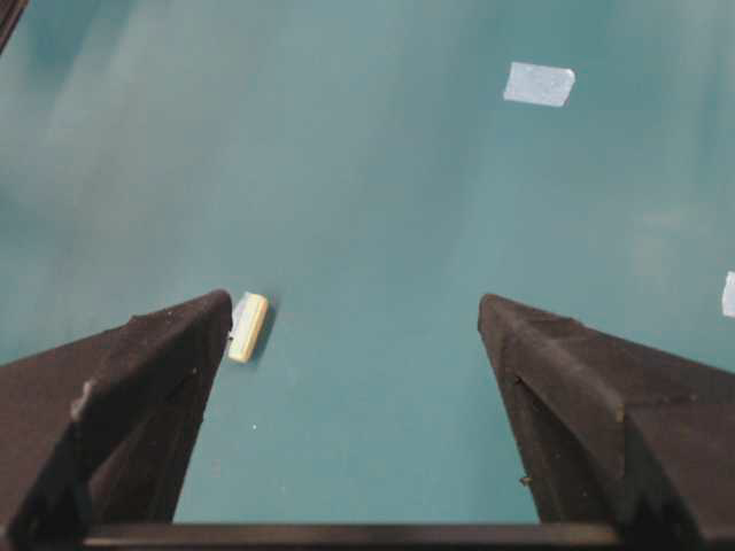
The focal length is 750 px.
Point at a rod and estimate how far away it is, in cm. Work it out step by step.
Pixel: (248, 326)
Edge pixels: (235, 360), (257, 294)
Size in pixels = √((257 − 235)² + (360 − 294)²) = 70 px
True size ≈ 2.5 cm
Depth = focal length × true size / size in pixels = 750 × 2.5 / 70 = 26.8 cm
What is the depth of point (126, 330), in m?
0.12
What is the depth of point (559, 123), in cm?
30.4
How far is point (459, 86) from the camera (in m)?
0.31
